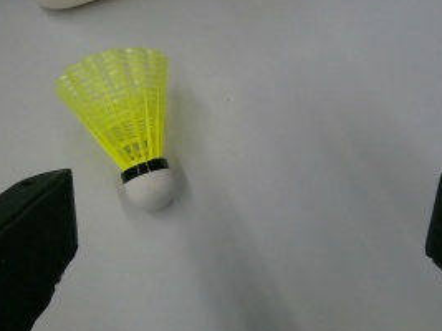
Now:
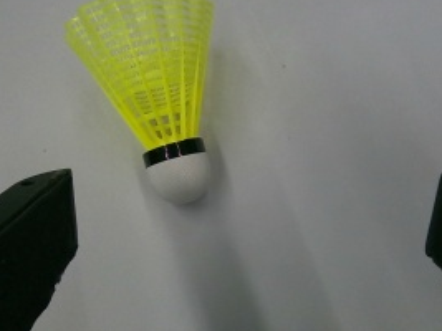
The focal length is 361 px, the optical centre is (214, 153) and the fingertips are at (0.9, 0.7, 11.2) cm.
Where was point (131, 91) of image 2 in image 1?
[109, 127]
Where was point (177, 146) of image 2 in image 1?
[146, 164]
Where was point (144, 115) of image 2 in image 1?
[120, 143]
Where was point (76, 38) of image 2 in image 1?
[65, 91]
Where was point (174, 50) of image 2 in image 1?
[139, 94]
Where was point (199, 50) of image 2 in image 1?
[158, 92]
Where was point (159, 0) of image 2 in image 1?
[126, 59]
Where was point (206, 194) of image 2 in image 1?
[172, 201]
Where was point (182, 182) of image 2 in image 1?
[153, 192]
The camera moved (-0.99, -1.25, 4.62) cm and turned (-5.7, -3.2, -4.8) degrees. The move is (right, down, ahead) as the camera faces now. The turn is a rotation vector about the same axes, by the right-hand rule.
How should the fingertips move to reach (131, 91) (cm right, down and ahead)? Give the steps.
In image 1: (109, 127)
Lens distortion: small
Without the rotation = (109, 127) rotated by (5.7, 3.2, 4.8) degrees = (133, 83)
Shift in y = 83 - 91 = -8 px, too small to triangulate
Depth ≈ 14.1 cm
Right of the camera = (x - centre x) × depth / focal length = (131 - 214) × 14.1 / 361 = -3.2 cm
Down from the camera = (y - centre y) × depth / focal length = (91 - 153) × 14.1 / 361 = -2.4 cm
Offset = (right, down, depth) - fingertips = (-3.2, -2.4, 14.1) - (0.9, 0.7, 11.2) = (-4.1, -3.1, 2.9) cm
Between the fingers? no
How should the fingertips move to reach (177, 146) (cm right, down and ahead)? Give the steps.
In image 1: (146, 164)
Lens distortion: small
Without the rotation = (146, 164) rotated by (5.7, 3.2, 4.8) degrees = (167, 123)
Shift in y = 123 - 146 = -23 px
Pixels from centre = 123 - 153 = -30 px
Depth = (focal length × move down - pixels from centre × move ahead) / shift = (361 × (-1.25) - (-30) × 4.62) / (-23) = (-451.25 - (-138.6)) / (-23) = -312.65 / (-23) = 13.6 cm
Right of the camera = (x - centre x) × depth / focal length = (177 - 214) × 13.6 / 361 = -1.4 cm
Down from the camera = (y - centre y) × depth / focal length = (146 - 153) × 13.6 / 361 = -0.3 cm
Offset = (right, down, depth) - fingertips = (-1.4, -0.3, 13.6) - (0.9, 0.7, 11.2) = (-2.3, -1.0, 2.4) cm
Between the fingers? no
